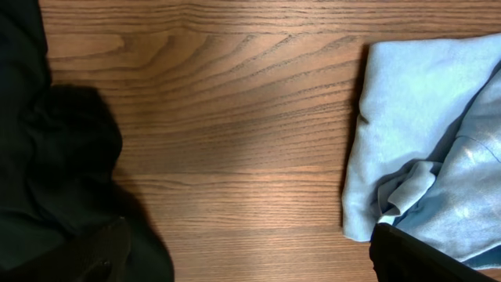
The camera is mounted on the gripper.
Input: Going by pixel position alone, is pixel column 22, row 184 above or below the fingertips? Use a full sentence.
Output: In the picture, pixel column 22, row 184 is above the fingertips.
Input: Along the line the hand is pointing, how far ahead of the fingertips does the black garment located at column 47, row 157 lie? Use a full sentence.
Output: Counting only the direction the gripper points, the black garment located at column 47, row 157 is ahead of the jaw tips by 4.0 in.
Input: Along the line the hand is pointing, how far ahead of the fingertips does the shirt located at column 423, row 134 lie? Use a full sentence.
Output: Counting only the direction the gripper points, the shirt located at column 423, row 134 is ahead of the jaw tips by 5.2 in.
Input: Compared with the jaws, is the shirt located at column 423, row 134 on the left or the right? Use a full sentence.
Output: To bring the tool in line with the shirt located at column 423, row 134, nudge it right.
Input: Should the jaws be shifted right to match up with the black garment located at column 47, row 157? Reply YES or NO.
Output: NO
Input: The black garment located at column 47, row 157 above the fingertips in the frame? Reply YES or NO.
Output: YES.
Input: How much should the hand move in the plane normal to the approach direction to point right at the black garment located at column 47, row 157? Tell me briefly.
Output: You'd move 6.3 in to the left and 1.0 in down.
